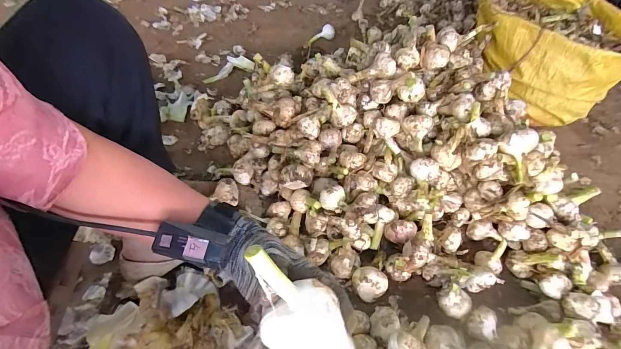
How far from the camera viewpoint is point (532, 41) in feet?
2.49

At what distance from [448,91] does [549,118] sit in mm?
422

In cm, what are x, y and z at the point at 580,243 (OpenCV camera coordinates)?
(47.6, 12.1, 54.0)

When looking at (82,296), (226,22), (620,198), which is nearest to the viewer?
(82,296)

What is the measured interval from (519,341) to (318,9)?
1318mm

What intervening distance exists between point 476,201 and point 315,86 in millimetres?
430

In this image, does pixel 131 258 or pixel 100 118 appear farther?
pixel 131 258

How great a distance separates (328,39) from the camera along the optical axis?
1180 mm

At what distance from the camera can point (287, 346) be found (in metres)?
0.25

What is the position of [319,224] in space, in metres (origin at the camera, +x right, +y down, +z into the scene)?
(0.018, 0.099, 0.613)

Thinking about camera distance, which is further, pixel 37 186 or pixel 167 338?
pixel 167 338

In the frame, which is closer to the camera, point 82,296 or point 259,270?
point 259,270

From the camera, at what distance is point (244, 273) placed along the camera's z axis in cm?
31.0

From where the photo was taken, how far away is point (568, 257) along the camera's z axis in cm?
56.1

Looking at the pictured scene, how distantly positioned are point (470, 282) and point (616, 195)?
48.9cm

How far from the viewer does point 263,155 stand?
26.10 inches

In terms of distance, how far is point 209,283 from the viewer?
0.55m

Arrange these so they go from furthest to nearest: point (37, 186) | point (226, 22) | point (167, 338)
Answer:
point (226, 22)
point (167, 338)
point (37, 186)

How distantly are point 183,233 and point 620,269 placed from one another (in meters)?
0.77

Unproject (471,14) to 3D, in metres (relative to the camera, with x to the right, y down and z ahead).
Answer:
(0.614, -0.609, 1.169)

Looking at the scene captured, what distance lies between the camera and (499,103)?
0.60 meters

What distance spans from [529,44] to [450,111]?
1.131 ft

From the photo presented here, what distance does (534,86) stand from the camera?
787mm
